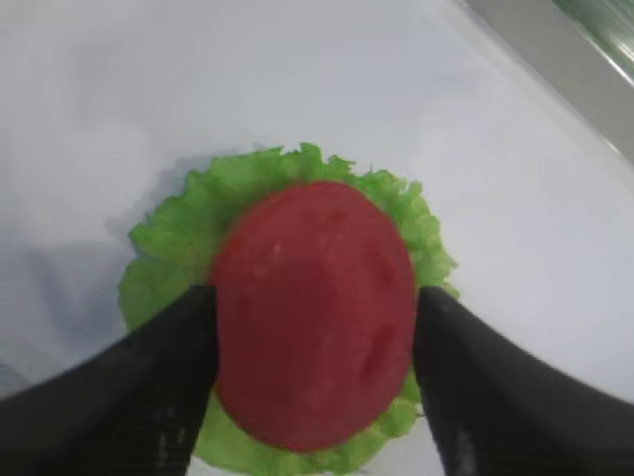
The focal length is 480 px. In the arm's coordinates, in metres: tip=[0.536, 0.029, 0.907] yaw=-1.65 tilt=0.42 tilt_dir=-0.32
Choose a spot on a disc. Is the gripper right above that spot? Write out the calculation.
Disc: pixel (311, 316)
Going straight down, the gripper lands at: (317, 320)
Error right in the image ≈ -0.001 m
Error up in the image ≈ 0.001 m
Image right, in the arm's axes = (cos(yaw), sin(yaw)) = (cos(-1.65), sin(-1.65)) = (-0.079, -0.997)
Image up, in the arm's axes = (-sin(yaw), cos(yaw)) = (0.997, -0.079)
Move = error right · image right + error up · image up = -0.001 · (-0.079, -0.997) + 0.001 · (0.997, -0.079) = (0.001, 0.001) m
Goal = tip + move = (0.536, 0.029) + (0.001, 0.001) = (0.537, 0.030) m
Length of the move = √(0.001² + 0.001²) = 0.001 m
Lined up (within 0.02 m)? 0.001 < 0.02, so yes
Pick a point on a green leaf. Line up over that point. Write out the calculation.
Green leaf: pixel (163, 258)
Going straight down, the gripper lands at: (317, 320)
Error right in the image ≈ -0.047 m
Error up in the image ≈ 0.014 m
Image right, in the arm's axes = (cos(yaw), sin(yaw)) = (cos(-1.65), sin(-1.65)) = (-0.079, -0.997)
Image up, in the arm's axes = (-sin(yaw), cos(yaw)) = (0.997, -0.079)
Move = error right · image right + error up · image up = -0.047 · (-0.079, -0.997) + 0.014 · (0.997, -0.079) = (0.018, 0.046) m
Goal = tip + move = (0.536, 0.029) + (0.018, 0.046) = (0.554, 0.075) m
Length of the move = √(0.018² + 0.046²) = 0.049 m
Lined up before the move (within 0.02 m)? 0.049 ≥ 0.02, so no
